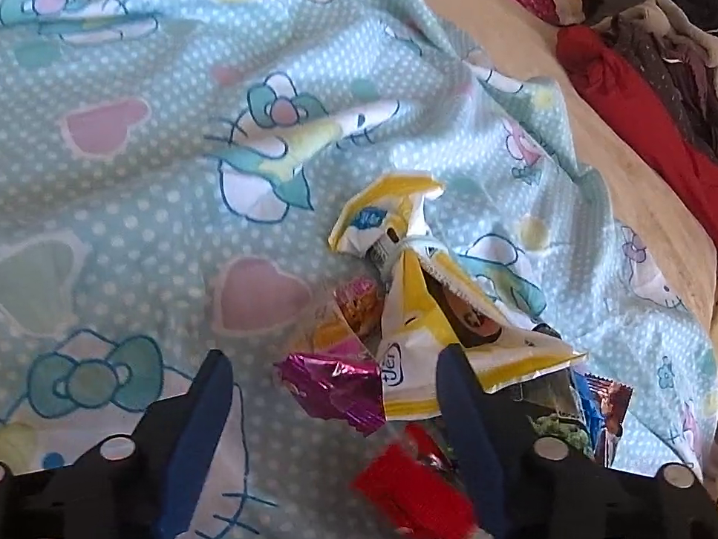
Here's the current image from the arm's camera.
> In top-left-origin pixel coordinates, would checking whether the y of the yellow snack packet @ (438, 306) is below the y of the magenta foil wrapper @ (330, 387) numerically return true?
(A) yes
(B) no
A
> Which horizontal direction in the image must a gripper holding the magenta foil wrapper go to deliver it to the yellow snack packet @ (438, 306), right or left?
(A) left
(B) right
B
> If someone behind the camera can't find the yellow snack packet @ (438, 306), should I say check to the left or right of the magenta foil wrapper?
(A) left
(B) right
B
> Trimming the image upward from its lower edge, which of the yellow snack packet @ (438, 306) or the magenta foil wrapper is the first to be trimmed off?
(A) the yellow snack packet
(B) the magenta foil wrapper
B
